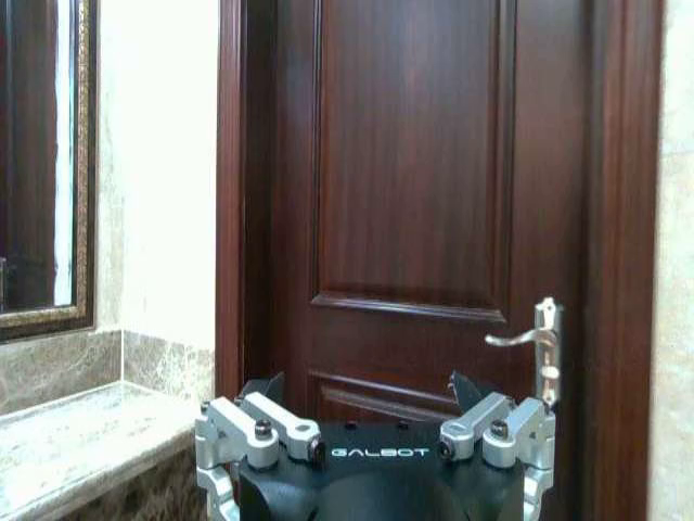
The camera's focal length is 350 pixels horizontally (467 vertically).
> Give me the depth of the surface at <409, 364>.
Maybe 744 millimetres.
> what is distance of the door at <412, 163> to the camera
Roughly 740 millimetres.
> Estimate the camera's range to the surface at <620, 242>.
I'd estimate 490 millimetres.
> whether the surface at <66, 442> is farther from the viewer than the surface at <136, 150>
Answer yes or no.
no
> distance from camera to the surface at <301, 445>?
130 millimetres.
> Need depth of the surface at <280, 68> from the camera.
Roughly 886 millimetres from the viewpoint.
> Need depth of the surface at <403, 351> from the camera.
Around 749 millimetres.
